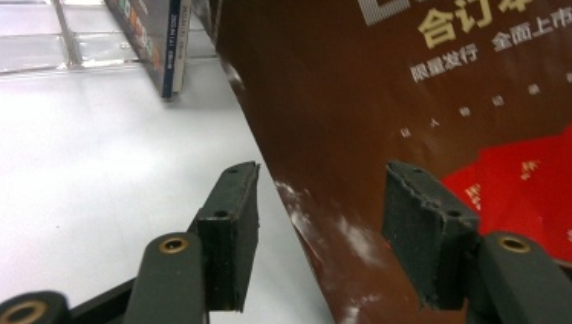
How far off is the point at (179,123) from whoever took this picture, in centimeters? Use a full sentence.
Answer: From the viewpoint of this photo, the point at (179,123) is 25 cm away.
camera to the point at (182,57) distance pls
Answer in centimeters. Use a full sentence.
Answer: In camera coordinates, the point at (182,57) has a depth of 24 cm.
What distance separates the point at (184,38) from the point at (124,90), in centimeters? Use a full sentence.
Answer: The vector from the point at (184,38) to the point at (124,90) has a length of 7 cm.
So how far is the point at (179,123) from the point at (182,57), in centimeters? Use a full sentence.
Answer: Going straight from the point at (179,123) to the point at (182,57) covers 5 cm.
